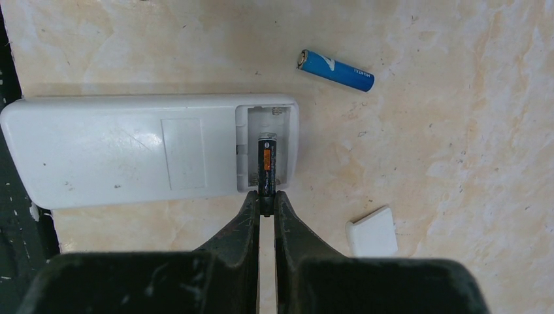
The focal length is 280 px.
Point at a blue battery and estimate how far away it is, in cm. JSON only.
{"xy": [318, 65], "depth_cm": 14.3}
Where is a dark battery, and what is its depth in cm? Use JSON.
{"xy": [268, 137], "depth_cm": 14.9}
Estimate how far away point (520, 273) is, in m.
0.293
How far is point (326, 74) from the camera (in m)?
0.146
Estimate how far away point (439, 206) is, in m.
0.222
